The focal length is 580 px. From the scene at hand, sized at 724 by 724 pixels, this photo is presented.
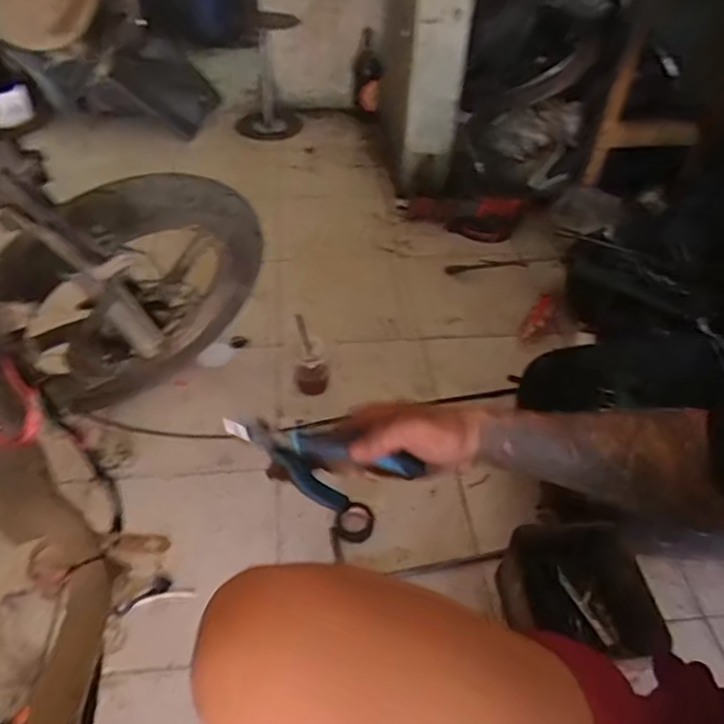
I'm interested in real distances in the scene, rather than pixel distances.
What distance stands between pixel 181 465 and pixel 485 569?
20.22 inches

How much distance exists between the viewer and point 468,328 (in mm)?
1310

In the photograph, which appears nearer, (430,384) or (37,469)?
(37,469)

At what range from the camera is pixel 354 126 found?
2.172 metres

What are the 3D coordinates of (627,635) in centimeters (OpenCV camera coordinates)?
(34.8, 35.8, 75.8)

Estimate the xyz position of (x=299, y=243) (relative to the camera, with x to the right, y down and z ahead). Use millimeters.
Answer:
(-168, -320, 1560)

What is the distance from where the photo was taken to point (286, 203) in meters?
1.585

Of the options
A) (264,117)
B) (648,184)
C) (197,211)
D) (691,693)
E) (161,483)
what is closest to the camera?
(691,693)

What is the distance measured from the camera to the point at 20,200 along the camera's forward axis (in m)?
0.487

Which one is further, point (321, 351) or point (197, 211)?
point (321, 351)

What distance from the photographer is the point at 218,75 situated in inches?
88.61

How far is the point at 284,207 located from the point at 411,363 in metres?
0.634

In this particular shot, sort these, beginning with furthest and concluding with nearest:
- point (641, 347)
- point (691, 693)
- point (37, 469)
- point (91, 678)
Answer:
point (641, 347) > point (37, 469) > point (91, 678) > point (691, 693)

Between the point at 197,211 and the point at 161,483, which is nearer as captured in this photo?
the point at 197,211

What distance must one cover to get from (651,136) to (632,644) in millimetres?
1502

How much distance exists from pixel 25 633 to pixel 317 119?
1.982 metres

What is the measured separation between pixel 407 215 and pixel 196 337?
807 millimetres

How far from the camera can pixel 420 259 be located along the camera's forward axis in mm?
1532

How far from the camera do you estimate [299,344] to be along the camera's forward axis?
3.679 ft

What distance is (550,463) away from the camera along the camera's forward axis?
483 mm

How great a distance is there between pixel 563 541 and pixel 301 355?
567mm

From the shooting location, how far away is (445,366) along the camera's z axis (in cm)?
123.7

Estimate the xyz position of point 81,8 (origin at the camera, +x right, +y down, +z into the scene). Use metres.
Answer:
(-0.203, -0.256, 0.419)
